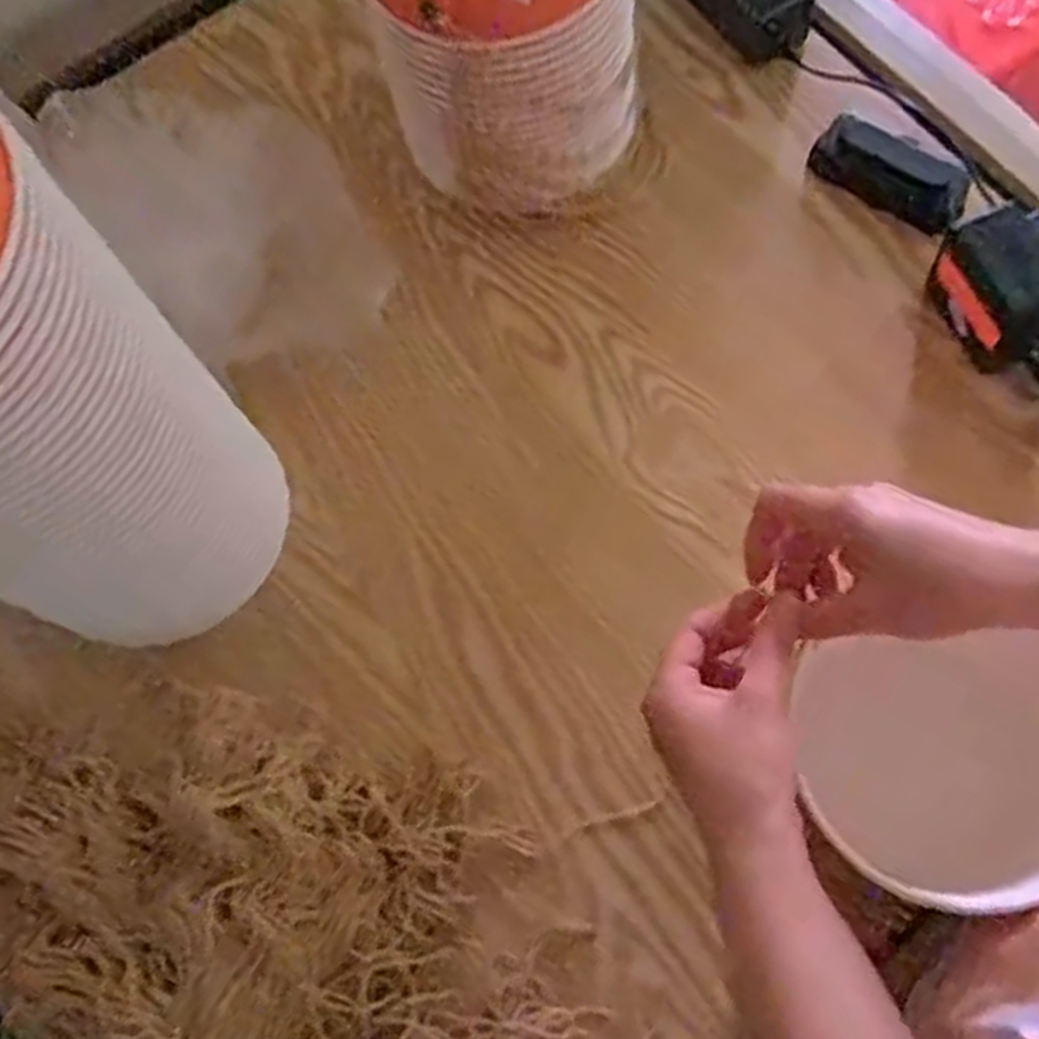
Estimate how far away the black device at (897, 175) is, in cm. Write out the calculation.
Edges: (815, 140), (963, 212)
True span ≈ 11.3 cm
Span in pixels = √((963 − 815)² + (212 − 140)²) = 165 px
Focal length ≈ 1030 px
Distance from the camera = focal length × true span / span in pixels = 1030 × 11.3 / 165 = 70.5 cm
